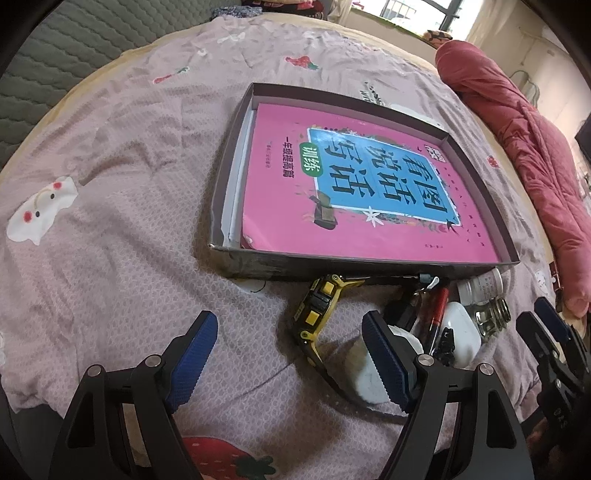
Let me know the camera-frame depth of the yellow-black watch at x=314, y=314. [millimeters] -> Close to 114 millimeters.
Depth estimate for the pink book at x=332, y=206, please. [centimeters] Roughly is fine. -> Somewhere near 18 centimeters.
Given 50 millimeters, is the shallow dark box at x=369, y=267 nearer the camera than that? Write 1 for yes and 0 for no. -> 0
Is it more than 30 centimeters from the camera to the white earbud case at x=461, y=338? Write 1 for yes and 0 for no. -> 0
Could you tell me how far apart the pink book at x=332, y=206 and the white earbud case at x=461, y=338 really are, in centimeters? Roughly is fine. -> That's roughly 16 centimeters.
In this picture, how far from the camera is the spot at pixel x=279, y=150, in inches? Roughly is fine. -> Approximately 8 inches.
